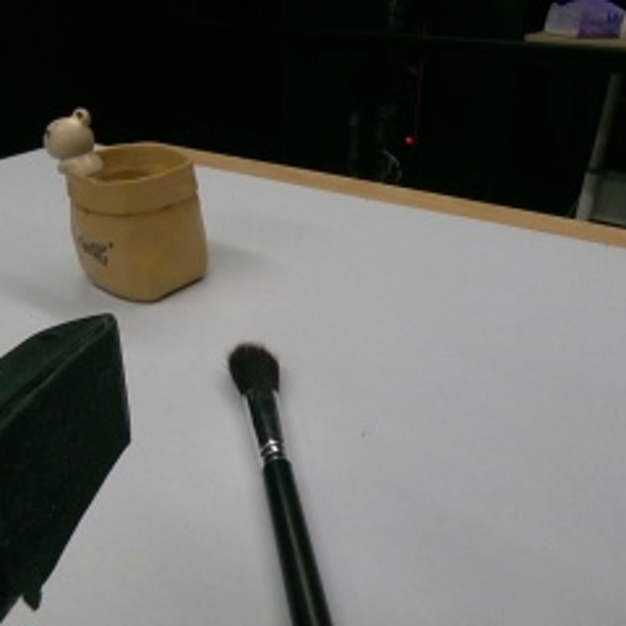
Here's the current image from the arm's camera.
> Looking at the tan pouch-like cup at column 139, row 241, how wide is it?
7.2 centimetres or so.
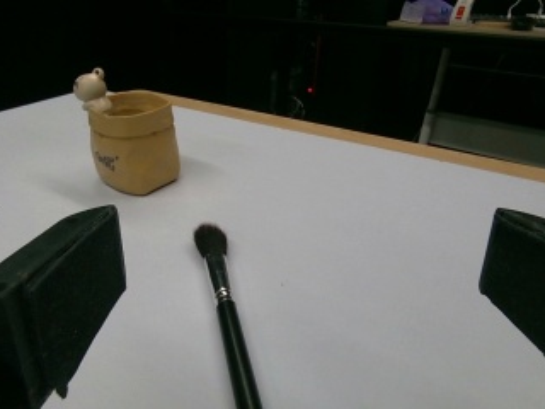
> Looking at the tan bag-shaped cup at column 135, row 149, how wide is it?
7.3 centimetres or so.
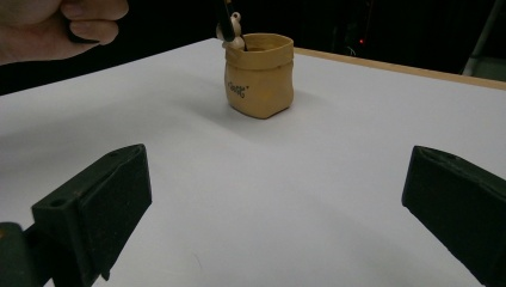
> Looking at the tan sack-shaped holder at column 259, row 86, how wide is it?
7.6 centimetres or so.
